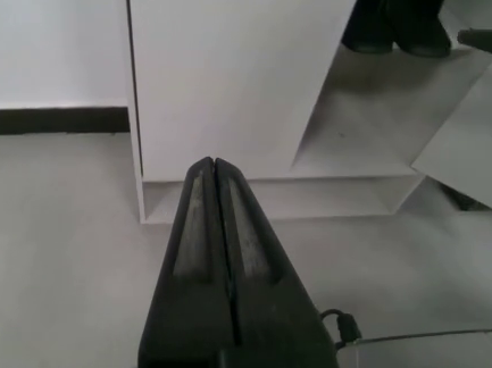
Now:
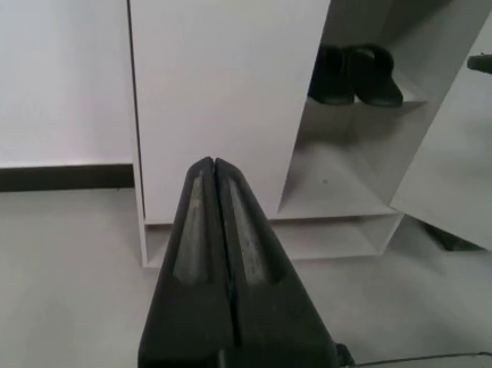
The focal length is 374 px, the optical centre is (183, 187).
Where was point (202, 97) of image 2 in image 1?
[217, 39]
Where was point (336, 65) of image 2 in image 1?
[374, 1]
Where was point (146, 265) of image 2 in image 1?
[143, 221]
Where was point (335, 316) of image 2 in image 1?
[341, 277]
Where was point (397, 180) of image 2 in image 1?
[423, 137]
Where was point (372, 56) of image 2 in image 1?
out of view
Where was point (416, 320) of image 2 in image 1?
[423, 284]
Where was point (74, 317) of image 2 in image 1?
[71, 274]
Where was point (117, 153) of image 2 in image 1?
[112, 95]
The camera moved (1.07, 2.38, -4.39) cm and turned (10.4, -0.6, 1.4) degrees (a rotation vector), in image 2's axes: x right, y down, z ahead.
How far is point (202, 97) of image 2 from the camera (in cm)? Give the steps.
Match in image 1: (217, 39)
Lens distortion: small
Without the rotation = (217, 39) rotated by (-10.4, 0.6, -1.4) degrees = (216, 112)
Shift in y = 112 − 97 = 15 px
Pixels from centre = 112 − 187 = -75 px
Depth = (focal length × move down − pixels from centre × move ahead) ÷ shift = (374 × 2.38 − (-75) × (-4.39)) ÷ 15 = (890.12 − 329.25) ÷ 15 = 560.87 ÷ 15 = 37.4 cm
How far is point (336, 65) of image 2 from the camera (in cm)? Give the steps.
Match in image 1: (374, 1)
Lens distortion: small
Without the rotation = (374, 1) rotated by (-10.4, 0.6, -1.4) degrees = (362, 75)
Shift in x = 362 − 336 = 26 px
Pixels from centre = 362 − 183 = 179 px
Depth = (focal length × move right − pixels from centre × move ahead) ÷ shift = (374 × 1.07 − 179 × (-4.39)) ÷ 26 = (400.18 − (-785.81)) ÷ 26 = 1185.99 ÷ 26 = 45.6 cm
